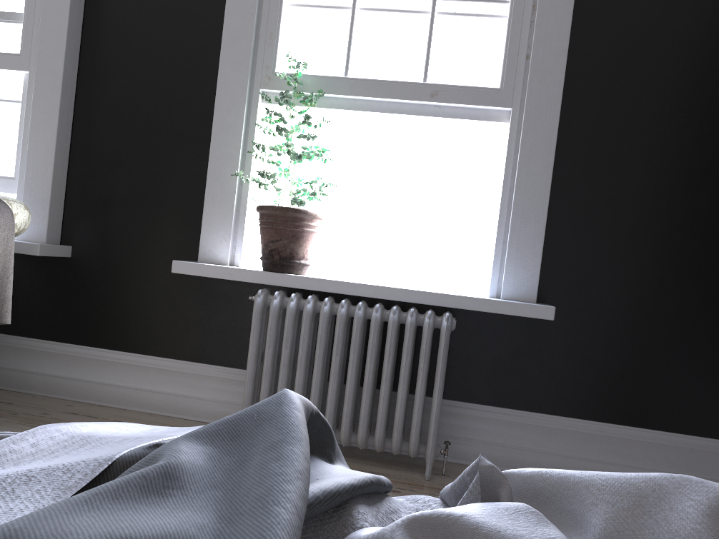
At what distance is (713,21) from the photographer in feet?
10.7

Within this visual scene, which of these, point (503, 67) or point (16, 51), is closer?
point (503, 67)

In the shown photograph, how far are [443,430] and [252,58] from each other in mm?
2292

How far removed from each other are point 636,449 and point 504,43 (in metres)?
2.22

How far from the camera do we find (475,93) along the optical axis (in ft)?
10.9

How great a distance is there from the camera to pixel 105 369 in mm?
3731

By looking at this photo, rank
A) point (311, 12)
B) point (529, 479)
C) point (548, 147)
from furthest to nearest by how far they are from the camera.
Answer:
point (311, 12) > point (548, 147) > point (529, 479)

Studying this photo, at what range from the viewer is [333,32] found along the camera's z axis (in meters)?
3.47

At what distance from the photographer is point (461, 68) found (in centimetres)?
337

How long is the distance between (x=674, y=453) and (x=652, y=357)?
503 mm

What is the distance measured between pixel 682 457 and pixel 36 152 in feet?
12.9

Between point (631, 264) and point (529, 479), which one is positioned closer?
point (529, 479)

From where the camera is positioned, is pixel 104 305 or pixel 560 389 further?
pixel 104 305

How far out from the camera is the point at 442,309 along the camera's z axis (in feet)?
11.3

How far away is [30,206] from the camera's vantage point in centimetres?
368

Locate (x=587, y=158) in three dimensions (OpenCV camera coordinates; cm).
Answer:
(120, -58, 335)

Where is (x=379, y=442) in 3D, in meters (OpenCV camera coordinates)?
(0.10, 0.86, 3.12)

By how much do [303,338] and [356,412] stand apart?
51cm

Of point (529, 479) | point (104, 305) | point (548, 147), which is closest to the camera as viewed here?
point (529, 479)

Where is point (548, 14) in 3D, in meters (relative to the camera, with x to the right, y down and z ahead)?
(0.96, -1.29, 3.25)

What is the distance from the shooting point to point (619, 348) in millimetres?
3317

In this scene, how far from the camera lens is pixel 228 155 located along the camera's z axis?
3503 mm

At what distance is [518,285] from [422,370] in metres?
0.68
